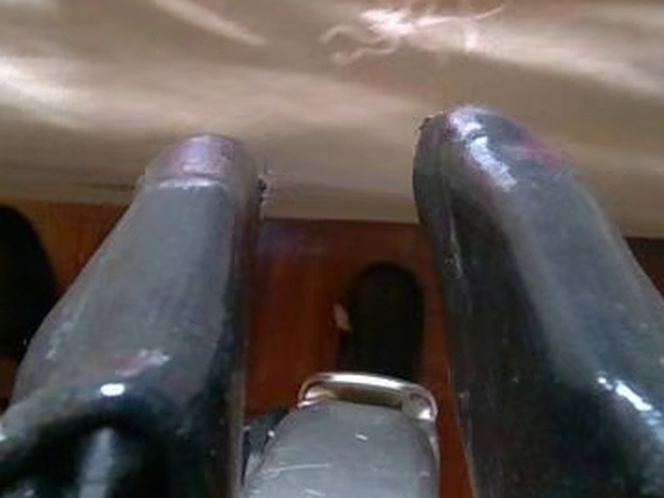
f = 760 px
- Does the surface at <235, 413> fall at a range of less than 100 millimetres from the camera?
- yes
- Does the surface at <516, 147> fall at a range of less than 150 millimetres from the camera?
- yes
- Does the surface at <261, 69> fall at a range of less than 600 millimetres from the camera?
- yes
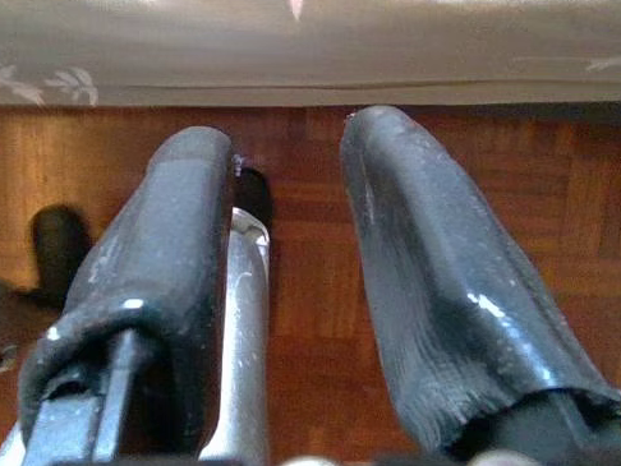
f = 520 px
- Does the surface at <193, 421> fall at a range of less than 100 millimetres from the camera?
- yes
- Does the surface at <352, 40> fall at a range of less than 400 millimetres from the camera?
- yes
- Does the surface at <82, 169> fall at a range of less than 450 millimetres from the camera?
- no
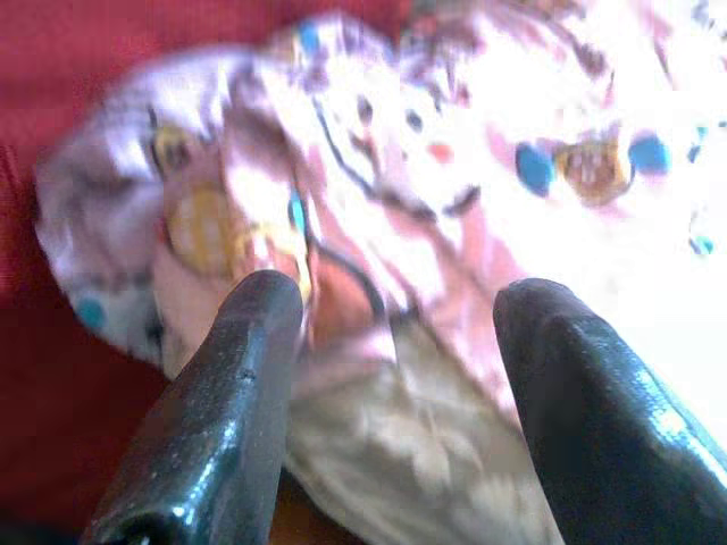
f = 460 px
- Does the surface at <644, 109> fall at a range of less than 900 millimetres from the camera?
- yes
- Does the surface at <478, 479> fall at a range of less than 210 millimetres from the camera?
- no
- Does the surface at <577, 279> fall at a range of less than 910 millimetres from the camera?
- yes
